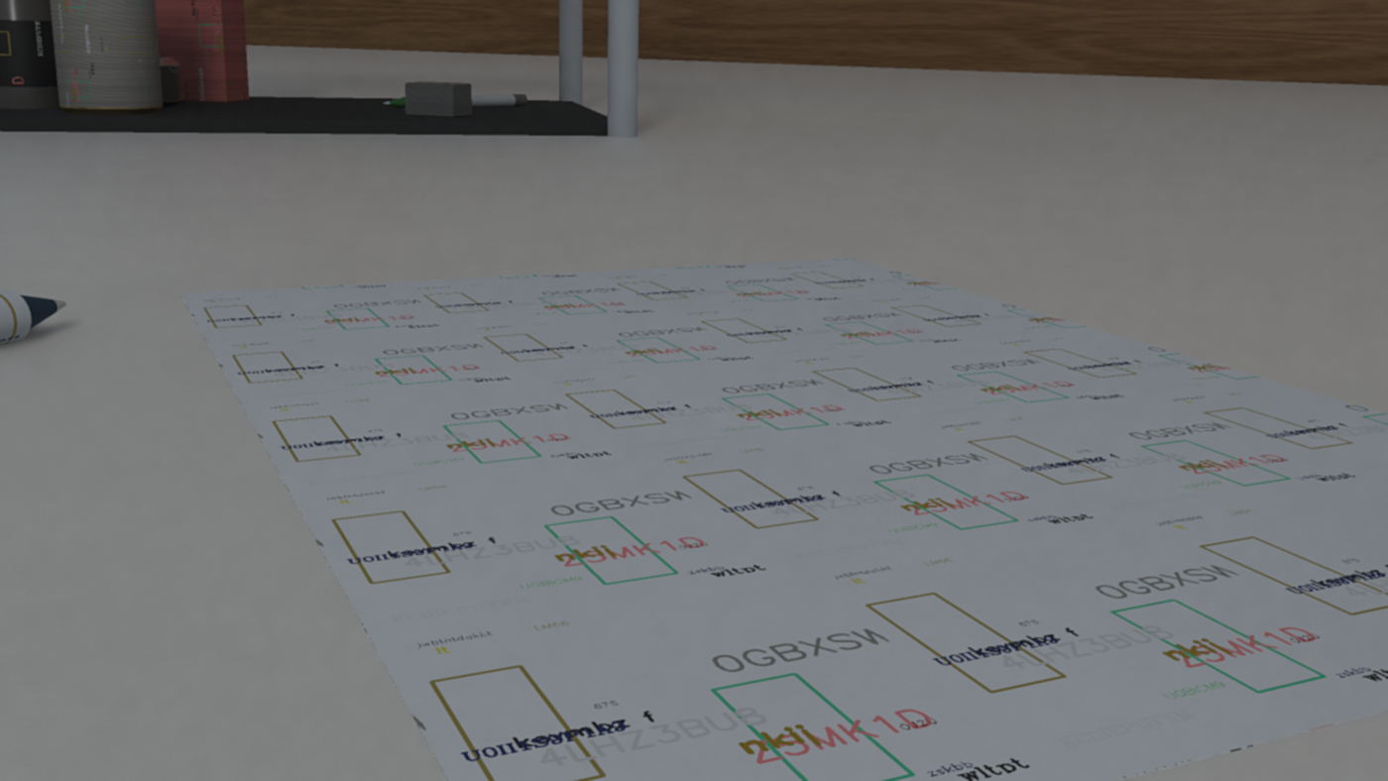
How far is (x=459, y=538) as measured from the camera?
0.198 m

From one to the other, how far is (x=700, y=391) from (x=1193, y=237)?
315 millimetres

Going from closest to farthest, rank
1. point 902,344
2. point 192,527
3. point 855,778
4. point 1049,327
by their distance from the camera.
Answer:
1. point 855,778
2. point 192,527
3. point 902,344
4. point 1049,327

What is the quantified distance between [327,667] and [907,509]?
95mm

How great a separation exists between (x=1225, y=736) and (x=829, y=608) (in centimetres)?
5.0

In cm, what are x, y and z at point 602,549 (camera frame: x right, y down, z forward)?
(-1.3, 2.3, 19.5)

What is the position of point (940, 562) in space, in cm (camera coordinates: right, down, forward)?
(3.4, 2.4, 19.4)

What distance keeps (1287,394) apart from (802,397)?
104 mm

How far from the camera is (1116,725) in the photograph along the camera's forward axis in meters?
0.148

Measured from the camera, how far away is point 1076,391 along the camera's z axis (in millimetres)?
290

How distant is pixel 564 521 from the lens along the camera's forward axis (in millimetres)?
206

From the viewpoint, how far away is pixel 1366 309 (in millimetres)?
390

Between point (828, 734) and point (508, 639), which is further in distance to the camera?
point (508, 639)

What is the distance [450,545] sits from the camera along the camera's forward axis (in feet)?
0.642

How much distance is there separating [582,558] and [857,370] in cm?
12.6

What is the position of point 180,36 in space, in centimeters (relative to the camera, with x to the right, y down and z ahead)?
(-40.7, -28.1, 109.7)

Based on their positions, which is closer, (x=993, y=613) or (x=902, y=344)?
(x=993, y=613)

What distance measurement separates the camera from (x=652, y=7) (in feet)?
12.175

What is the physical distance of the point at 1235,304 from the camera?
0.393 meters

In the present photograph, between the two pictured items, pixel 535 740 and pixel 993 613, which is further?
pixel 993 613

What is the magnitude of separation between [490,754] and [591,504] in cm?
7.7

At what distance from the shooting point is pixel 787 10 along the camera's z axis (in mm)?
3492

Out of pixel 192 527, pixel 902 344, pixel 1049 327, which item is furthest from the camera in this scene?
pixel 1049 327
